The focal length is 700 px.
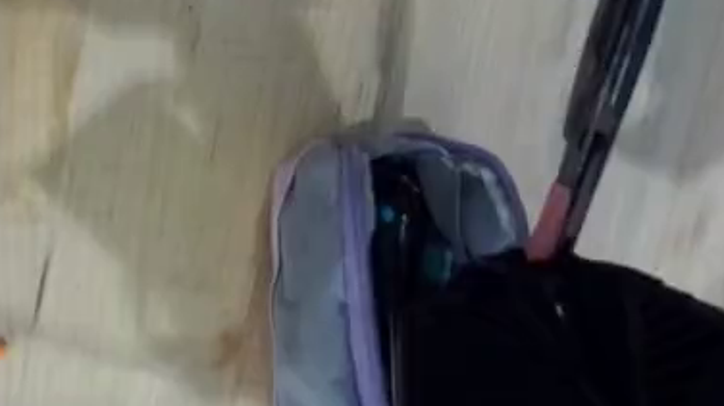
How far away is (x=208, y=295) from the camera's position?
0.328 m

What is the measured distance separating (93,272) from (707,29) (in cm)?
34.2

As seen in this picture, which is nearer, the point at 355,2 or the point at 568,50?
the point at 355,2

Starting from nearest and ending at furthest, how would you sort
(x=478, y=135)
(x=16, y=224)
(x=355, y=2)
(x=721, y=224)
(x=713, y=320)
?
(x=713, y=320) < (x=16, y=224) < (x=355, y=2) < (x=478, y=135) < (x=721, y=224)

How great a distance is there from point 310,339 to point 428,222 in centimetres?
7.7

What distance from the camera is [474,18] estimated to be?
347 mm

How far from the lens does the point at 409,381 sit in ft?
0.468

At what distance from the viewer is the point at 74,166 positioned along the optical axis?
306 millimetres

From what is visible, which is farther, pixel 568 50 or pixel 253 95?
pixel 568 50

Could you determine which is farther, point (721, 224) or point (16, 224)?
point (721, 224)

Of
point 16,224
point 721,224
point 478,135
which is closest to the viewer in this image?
point 16,224

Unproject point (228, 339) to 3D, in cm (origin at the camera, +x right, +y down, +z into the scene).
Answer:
(-6.3, 6.5, 33.2)

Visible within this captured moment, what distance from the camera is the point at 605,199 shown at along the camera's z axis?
1.245 feet

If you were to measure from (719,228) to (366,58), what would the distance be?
0.232 m

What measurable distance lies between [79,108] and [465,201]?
169 millimetres

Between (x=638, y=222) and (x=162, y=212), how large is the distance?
0.831 feet

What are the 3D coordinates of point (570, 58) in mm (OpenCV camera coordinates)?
(109, -75, 364)

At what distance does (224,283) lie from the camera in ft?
1.079

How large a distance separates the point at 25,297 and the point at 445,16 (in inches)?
9.09

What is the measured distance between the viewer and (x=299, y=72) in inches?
12.89

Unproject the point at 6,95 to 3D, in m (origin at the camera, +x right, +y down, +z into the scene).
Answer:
(-0.147, -0.044, 0.296)

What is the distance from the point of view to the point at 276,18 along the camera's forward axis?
322 mm

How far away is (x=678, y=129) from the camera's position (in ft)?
1.271
